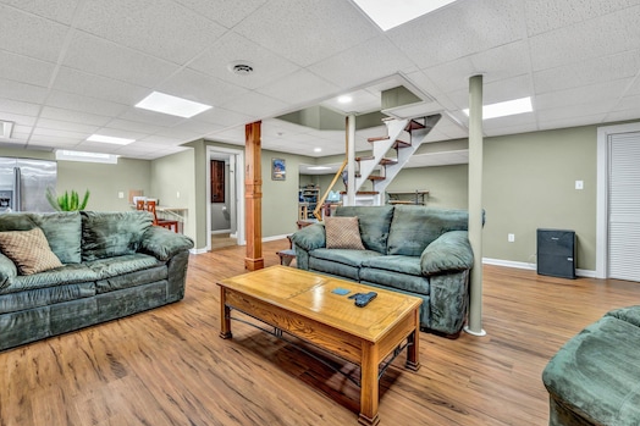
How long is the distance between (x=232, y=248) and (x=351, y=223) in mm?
3449

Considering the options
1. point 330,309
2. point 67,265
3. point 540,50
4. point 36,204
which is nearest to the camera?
point 330,309

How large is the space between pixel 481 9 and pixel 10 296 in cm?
358

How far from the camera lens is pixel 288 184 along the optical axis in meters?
7.15

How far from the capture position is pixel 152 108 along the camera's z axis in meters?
3.12

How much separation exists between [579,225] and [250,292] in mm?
4696

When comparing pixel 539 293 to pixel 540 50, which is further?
pixel 539 293

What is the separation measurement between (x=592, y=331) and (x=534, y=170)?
12.6 ft

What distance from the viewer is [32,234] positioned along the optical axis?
2376mm

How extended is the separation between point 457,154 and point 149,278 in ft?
17.8

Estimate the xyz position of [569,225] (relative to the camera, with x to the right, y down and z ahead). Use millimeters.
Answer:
(3514, 158, 4340)

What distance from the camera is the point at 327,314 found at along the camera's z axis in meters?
1.68

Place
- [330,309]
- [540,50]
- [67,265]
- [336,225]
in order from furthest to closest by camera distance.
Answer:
[336,225] > [67,265] > [540,50] > [330,309]

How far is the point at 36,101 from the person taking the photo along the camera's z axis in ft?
9.03

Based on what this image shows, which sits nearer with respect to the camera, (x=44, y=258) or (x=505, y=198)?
(x=44, y=258)

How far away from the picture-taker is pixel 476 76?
8.11ft

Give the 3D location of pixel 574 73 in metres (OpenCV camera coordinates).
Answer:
(2.06, -1.14, 2.44)

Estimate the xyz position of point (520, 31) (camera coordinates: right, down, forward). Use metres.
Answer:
(1.23, -1.13, 1.82)

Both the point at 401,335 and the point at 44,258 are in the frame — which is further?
the point at 44,258

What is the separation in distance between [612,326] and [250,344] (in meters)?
2.08

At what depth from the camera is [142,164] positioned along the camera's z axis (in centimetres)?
688

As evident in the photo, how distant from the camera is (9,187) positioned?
194 inches

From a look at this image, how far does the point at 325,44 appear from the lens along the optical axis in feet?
6.29
